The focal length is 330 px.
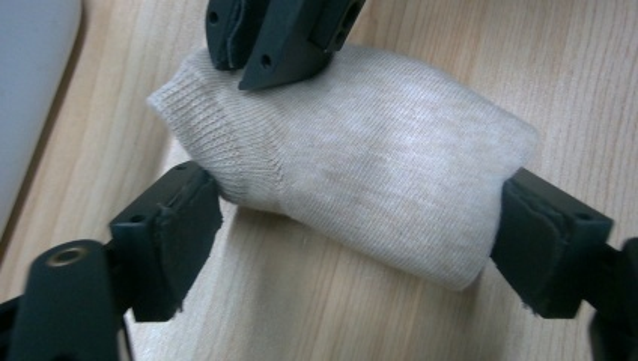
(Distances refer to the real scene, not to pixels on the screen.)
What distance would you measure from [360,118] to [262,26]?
2.9 centimetres

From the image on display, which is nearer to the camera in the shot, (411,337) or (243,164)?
(243,164)

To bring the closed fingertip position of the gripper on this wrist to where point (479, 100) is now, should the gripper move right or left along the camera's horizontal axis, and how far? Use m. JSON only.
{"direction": "right", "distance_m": 0.028}

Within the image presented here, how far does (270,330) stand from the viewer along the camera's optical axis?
99 mm

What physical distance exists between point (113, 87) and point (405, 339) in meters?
0.131

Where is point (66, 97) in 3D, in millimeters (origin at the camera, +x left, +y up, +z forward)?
(93, 31, 119)

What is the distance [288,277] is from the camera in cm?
10.1

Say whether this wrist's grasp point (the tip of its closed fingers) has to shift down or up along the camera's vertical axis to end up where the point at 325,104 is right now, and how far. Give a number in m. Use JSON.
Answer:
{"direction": "up", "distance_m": 0.025}

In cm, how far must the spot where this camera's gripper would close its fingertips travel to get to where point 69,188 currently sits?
9.7

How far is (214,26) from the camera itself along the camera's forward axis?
0.074m

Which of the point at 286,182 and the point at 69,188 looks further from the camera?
the point at 69,188

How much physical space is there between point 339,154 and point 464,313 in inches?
2.47

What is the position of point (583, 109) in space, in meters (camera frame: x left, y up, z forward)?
(-0.084, 0.022, 0.102)

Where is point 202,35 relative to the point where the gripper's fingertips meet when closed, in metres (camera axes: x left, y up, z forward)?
(0.053, 0.060, 0.007)

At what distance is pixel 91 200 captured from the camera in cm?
11.2

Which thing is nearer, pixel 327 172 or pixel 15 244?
pixel 327 172

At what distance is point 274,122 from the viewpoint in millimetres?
77

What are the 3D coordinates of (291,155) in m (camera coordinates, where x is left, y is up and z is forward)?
(0.006, 0.006, 0.077)

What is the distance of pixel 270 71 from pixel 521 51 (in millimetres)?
88

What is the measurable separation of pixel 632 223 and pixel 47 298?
0.139 meters

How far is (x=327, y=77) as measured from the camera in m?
0.081

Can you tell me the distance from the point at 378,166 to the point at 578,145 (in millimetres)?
73

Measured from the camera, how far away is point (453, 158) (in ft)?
0.238

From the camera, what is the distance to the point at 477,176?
0.070 metres

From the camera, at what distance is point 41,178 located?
0.115m
